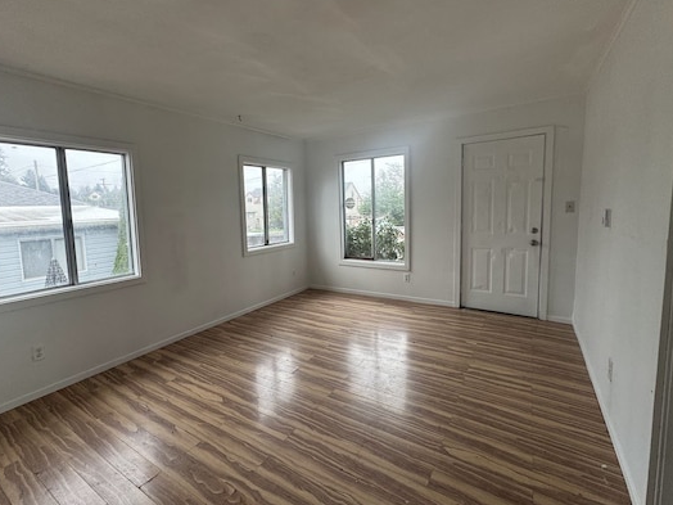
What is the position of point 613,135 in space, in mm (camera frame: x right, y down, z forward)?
(1784, -767, 2301)

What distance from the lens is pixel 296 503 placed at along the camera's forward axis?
1.66 metres

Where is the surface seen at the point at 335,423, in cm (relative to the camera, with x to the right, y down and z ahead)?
(-2, 110, 224)

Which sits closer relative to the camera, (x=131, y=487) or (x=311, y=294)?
(x=131, y=487)

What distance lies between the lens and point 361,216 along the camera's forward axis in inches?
200

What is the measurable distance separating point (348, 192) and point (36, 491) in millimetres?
4386

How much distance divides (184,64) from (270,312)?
3.03 metres

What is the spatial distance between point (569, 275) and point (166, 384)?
13.5 feet

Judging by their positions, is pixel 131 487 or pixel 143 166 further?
pixel 143 166

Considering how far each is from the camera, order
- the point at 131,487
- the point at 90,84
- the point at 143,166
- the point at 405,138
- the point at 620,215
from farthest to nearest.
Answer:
1. the point at 405,138
2. the point at 143,166
3. the point at 90,84
4. the point at 620,215
5. the point at 131,487

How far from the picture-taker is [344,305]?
471cm

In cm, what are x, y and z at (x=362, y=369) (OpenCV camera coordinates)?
(21, 98, 292)

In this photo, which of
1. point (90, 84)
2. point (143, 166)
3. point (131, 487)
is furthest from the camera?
point (143, 166)

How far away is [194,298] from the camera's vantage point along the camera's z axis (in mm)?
3707

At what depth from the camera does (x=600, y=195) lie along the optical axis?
8.70ft

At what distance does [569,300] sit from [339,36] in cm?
360

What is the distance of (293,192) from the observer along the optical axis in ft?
16.8

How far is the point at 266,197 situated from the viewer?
4.74 m

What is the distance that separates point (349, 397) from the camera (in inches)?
99.1

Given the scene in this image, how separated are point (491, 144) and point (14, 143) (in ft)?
15.0

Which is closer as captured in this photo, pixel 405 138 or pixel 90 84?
pixel 90 84

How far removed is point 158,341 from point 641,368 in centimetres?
363

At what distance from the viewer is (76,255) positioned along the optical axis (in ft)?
8.88
